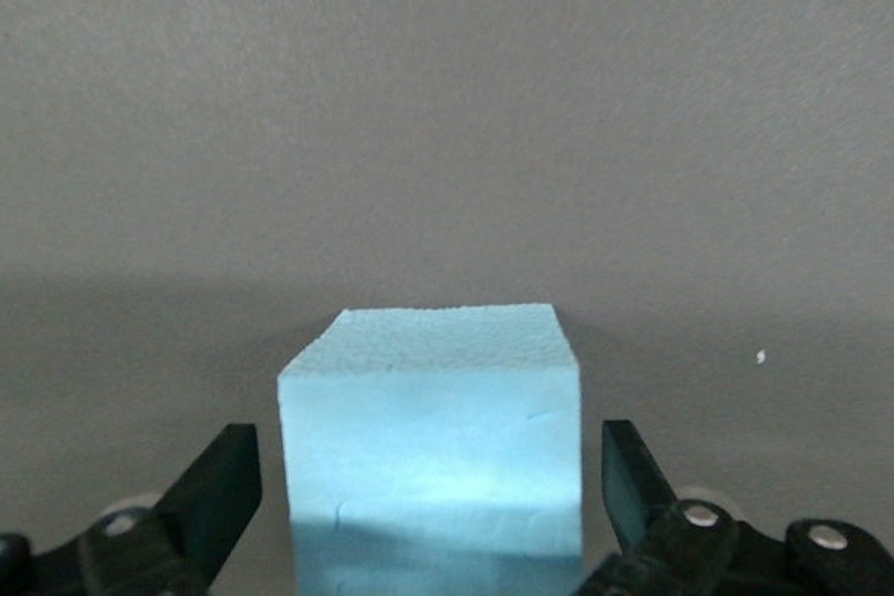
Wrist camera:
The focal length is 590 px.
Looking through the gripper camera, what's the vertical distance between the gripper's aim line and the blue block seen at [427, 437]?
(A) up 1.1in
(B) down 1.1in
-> A
